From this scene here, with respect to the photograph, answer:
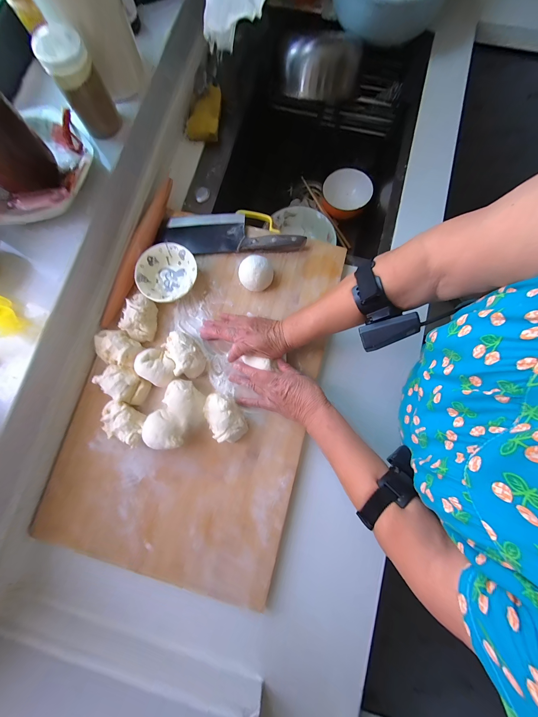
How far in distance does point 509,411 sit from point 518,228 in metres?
0.139

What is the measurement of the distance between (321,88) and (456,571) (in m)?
0.877

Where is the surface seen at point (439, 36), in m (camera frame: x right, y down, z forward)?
(0.417, -0.787, 0.607)

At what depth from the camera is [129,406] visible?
1.365 ft

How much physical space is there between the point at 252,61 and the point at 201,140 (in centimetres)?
21.2

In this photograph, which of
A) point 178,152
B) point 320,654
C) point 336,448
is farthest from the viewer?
point 178,152

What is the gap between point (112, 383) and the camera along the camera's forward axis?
39.9 cm

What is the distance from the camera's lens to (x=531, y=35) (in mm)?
617

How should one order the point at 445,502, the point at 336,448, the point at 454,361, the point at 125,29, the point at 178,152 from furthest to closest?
the point at 178,152 → the point at 125,29 → the point at 336,448 → the point at 454,361 → the point at 445,502

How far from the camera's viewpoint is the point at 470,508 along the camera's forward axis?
185 mm

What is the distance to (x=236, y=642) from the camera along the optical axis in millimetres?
414

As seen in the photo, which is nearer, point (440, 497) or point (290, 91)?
point (440, 497)

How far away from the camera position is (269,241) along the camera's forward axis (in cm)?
46.4

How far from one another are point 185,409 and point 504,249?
1.356 feet

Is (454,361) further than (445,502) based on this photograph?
Yes

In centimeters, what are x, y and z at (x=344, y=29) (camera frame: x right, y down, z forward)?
(18.3, -79.2, 59.7)

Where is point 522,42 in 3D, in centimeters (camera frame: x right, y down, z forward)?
(63.4, -79.0, 61.9)

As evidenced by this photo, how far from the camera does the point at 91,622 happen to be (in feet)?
1.294

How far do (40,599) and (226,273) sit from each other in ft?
2.072

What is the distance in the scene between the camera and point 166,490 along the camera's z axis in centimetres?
41.2

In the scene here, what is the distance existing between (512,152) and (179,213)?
1.173 m

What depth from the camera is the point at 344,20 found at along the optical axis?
1.900 ft

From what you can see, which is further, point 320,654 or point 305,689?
point 320,654
